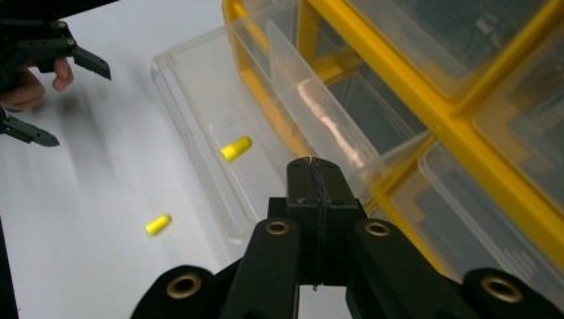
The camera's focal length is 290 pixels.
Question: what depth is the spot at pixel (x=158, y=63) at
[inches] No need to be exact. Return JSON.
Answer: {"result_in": 7}

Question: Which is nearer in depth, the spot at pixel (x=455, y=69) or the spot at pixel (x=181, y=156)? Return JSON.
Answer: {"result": "spot at pixel (x=455, y=69)"}

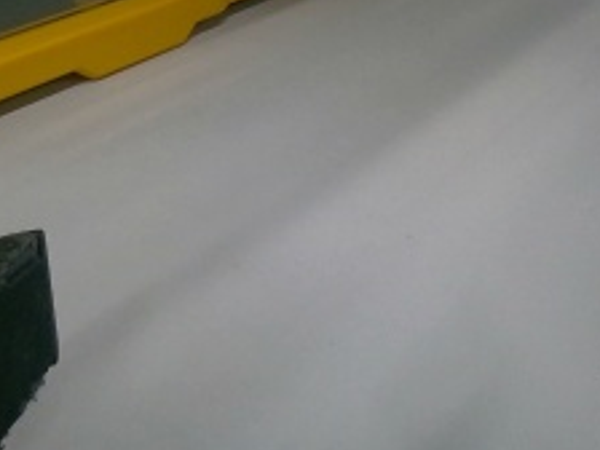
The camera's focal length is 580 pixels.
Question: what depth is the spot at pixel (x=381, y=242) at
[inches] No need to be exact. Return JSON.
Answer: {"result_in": 8}

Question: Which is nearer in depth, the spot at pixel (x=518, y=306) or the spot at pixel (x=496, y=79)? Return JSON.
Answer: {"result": "spot at pixel (x=518, y=306)"}

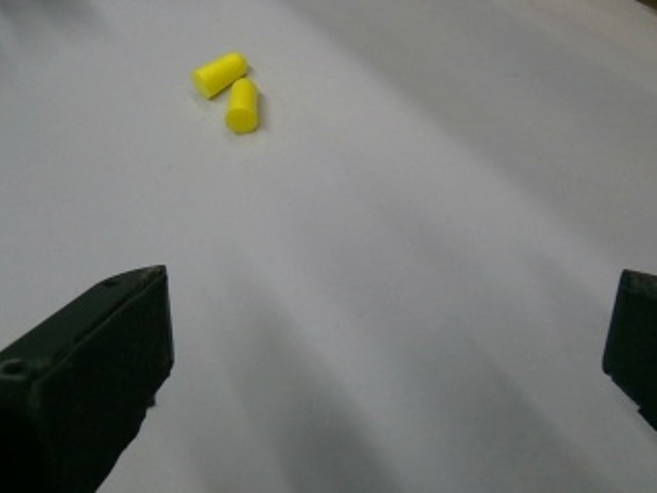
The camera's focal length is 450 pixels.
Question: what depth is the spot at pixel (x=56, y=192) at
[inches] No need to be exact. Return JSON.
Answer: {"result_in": 7}

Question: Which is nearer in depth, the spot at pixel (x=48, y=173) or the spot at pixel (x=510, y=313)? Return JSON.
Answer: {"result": "spot at pixel (x=510, y=313)"}

